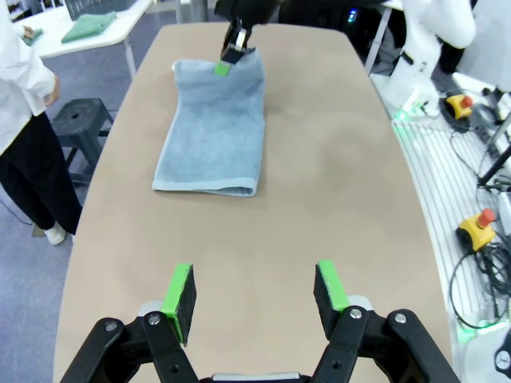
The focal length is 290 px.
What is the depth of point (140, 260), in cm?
39.4
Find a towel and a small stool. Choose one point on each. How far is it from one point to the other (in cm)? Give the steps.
Towel: at (211, 153), depth ≈ 50.4 cm
Small stool: at (78, 123), depth ≈ 118.7 cm
Gap in the image plane ≈ 81.8 cm
Depth gap = 118.7 - 50.4 = 68.3 cm
Straight-line distance = sqrt(gap in the image plane^2 + depth gap^2) = sqrt(81.8^2 + 68.3^2) = 106.6 cm
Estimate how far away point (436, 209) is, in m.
0.639
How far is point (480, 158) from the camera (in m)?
0.758
